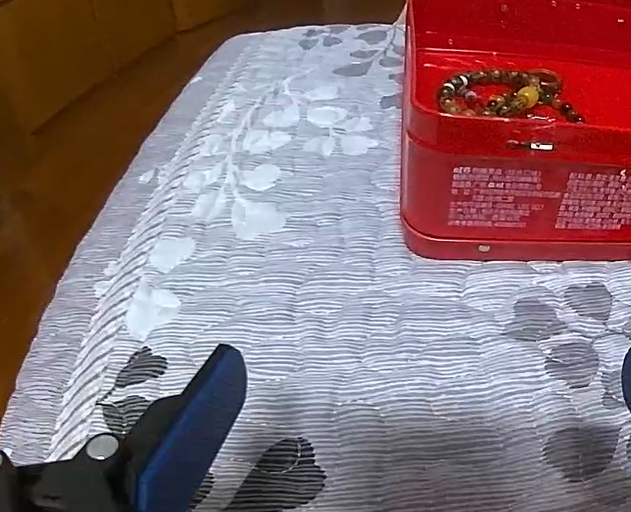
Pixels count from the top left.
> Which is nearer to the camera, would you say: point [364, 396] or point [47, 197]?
point [364, 396]
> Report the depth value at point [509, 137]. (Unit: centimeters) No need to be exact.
14cm
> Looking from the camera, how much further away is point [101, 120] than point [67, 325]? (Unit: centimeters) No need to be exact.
114cm
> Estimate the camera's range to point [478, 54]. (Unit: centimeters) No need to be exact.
33cm
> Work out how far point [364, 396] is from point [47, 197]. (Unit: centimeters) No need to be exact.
124cm
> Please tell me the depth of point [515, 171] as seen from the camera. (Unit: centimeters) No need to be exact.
15cm
